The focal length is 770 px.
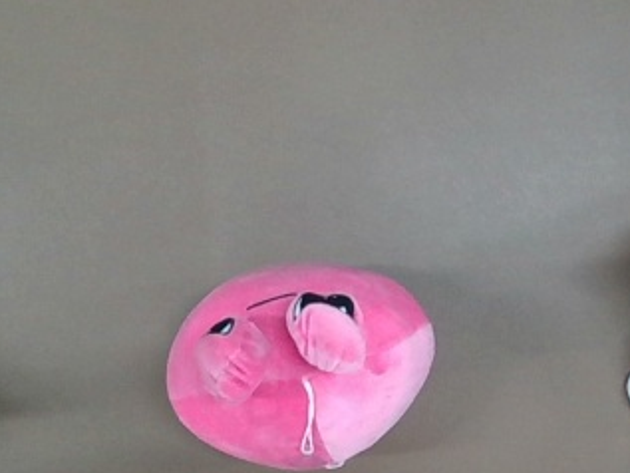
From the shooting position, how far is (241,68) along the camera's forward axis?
64.2 centimetres

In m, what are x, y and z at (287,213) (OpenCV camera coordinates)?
(-0.021, -0.018, 0.636)

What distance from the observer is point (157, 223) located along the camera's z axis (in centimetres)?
64.7

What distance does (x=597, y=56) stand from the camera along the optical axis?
612 mm

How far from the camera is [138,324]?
0.646 metres

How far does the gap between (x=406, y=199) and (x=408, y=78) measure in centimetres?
9.8

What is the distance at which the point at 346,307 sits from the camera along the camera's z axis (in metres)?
0.467

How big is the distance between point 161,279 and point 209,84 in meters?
0.162

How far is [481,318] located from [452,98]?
18.1 centimetres

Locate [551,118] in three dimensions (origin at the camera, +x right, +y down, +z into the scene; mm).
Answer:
(192, -96, 615)

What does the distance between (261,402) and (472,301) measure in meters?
0.211

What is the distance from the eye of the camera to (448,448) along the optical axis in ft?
2.026

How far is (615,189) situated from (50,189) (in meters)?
0.460

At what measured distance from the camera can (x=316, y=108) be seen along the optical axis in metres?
0.635

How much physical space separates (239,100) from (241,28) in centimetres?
5.8

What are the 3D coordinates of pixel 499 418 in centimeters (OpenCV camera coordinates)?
(15.2, 15.0, 61.4)

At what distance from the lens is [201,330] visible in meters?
0.503

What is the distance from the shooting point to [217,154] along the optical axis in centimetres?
64.3
